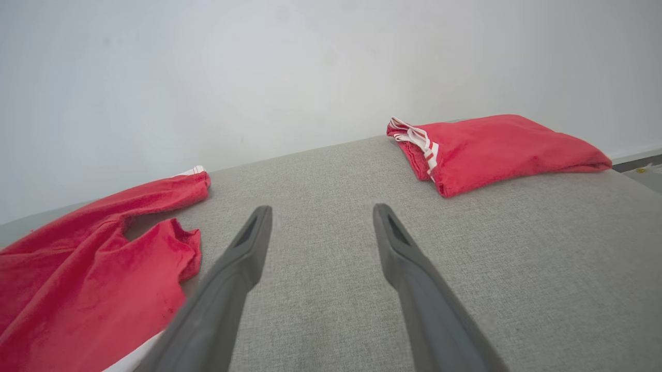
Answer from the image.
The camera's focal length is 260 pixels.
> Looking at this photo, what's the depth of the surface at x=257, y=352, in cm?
16.6 centimeters
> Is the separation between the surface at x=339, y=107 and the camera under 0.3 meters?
No
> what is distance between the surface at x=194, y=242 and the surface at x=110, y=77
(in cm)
49.1 centimeters
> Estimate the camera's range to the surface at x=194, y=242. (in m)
0.256 meters
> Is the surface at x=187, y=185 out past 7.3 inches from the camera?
Yes
